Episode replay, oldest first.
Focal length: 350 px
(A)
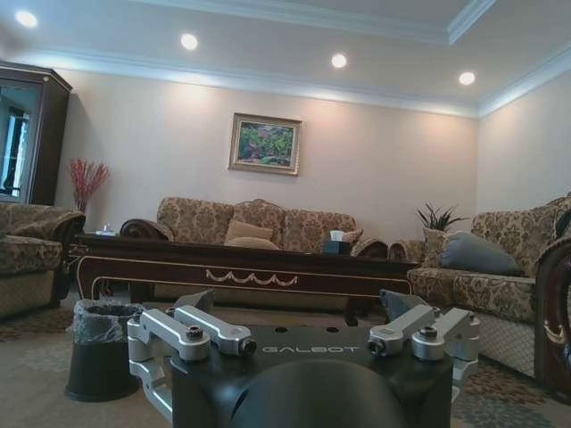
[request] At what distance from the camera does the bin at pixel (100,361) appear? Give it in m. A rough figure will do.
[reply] It's about 1.1 m away.
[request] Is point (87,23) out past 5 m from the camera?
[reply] no
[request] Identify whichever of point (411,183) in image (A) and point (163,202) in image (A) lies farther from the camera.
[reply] I'd go with point (411,183) in image (A).
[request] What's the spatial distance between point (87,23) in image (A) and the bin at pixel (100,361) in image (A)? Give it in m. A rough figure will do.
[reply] Close to 3.5 m.
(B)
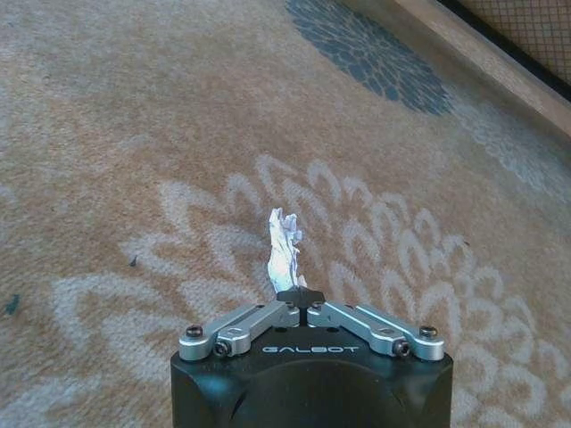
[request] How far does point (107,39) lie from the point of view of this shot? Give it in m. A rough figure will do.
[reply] Roughly 0.3 m from the viewpoint.
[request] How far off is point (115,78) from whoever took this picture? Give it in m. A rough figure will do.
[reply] The camera is 0.3 m from point (115,78).
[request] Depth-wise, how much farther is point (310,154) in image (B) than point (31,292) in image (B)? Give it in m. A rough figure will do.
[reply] Approximately 0.2 m.
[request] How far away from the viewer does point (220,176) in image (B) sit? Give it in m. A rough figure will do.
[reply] The camera is 0.3 m from point (220,176) in image (B).
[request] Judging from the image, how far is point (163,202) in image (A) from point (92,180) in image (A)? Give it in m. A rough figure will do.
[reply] Just about 0.8 m.
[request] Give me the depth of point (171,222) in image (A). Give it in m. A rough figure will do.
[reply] 3.5 m or so.
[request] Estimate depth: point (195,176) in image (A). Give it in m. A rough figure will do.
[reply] 3.9 m from the camera.
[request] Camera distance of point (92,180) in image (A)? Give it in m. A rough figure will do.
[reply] It's 3.7 m away.
